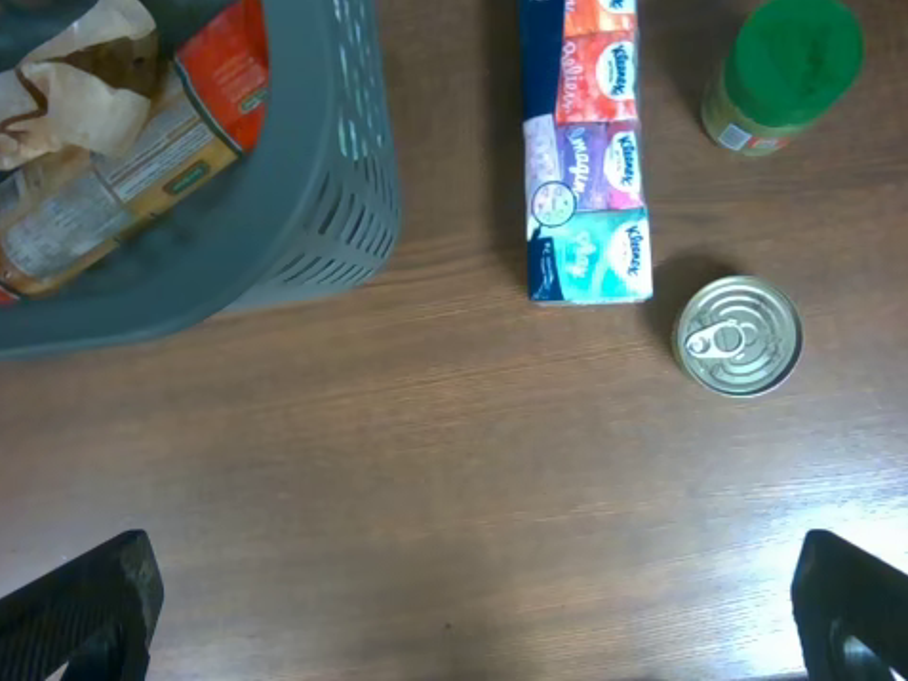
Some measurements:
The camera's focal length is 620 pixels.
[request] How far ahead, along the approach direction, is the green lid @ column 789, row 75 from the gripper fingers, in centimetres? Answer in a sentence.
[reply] Moving straight along its axis, the tool tip reaches the level of the green lid @ column 789, row 75 after 29.2cm.
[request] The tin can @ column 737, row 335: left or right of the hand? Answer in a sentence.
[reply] To reach the tin can @ column 737, row 335, the hand has to go right.
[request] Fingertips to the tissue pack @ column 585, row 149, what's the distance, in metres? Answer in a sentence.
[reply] Right now, the tissue pack @ column 585, row 149 is 0.319m from the gripper tips.
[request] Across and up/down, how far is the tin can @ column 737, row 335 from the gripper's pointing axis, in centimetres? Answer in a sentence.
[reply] The alignment correction needed for the tin can @ column 737, row 335 in the gripper's frame is 15.9cm to the right and 8.8cm down.
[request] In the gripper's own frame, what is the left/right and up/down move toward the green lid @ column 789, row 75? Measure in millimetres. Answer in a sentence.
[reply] The in-plane displacement from the gripper axis to the green lid @ column 789, row 75 amounts to 166mm to the right and 62mm up.
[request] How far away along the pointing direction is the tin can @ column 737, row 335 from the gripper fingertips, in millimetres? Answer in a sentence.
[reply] In the pointing direction, the distance still to close between the jaws and the tin can @ column 737, row 335 is 280mm.
